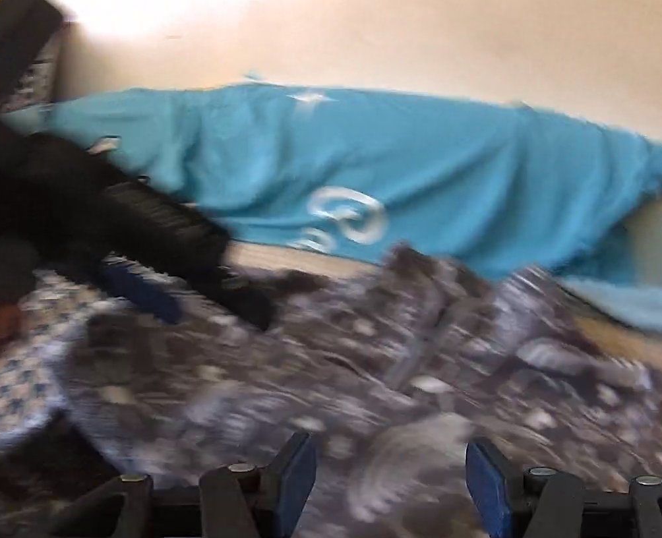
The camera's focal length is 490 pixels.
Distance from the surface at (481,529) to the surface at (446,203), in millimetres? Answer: 284 mm.
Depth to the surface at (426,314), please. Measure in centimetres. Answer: 33.1 cm.
